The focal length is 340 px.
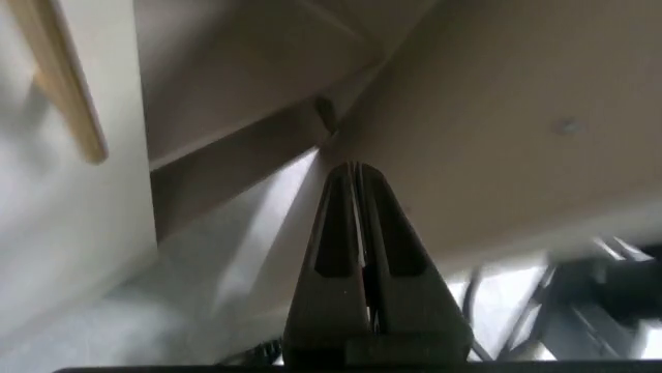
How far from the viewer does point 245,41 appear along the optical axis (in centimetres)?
42.1

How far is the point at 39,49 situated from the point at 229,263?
632 millimetres

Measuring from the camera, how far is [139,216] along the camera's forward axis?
0.36 meters

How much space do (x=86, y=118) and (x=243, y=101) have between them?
0.808ft

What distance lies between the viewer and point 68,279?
0.36 metres

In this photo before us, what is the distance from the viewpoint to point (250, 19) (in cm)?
43.8

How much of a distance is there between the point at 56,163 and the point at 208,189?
0.42m

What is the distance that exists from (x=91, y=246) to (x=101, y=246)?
0.02 meters

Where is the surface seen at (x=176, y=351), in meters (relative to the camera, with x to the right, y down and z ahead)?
(-0.281, 0.297, 0.612)

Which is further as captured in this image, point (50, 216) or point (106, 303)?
point (106, 303)

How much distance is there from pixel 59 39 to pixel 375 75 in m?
0.48

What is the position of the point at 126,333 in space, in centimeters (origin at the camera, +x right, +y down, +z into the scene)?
(-36.0, 25.4, 59.1)

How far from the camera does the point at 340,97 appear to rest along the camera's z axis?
2.026 feet

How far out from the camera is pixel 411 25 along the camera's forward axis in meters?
0.47

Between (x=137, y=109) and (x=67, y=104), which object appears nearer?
(x=67, y=104)

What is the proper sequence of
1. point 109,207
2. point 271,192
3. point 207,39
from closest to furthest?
point 109,207 < point 207,39 < point 271,192

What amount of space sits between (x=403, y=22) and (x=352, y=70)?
0.319ft

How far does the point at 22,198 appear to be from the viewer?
7.81 inches

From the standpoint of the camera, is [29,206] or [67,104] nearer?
[67,104]

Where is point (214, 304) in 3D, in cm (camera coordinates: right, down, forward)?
(-22.8, 22.7, 66.6)

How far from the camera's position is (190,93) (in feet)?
1.19

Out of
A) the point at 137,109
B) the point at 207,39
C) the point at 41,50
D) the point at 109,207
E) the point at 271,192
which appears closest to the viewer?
the point at 41,50

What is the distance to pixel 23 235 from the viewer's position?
9.11 inches
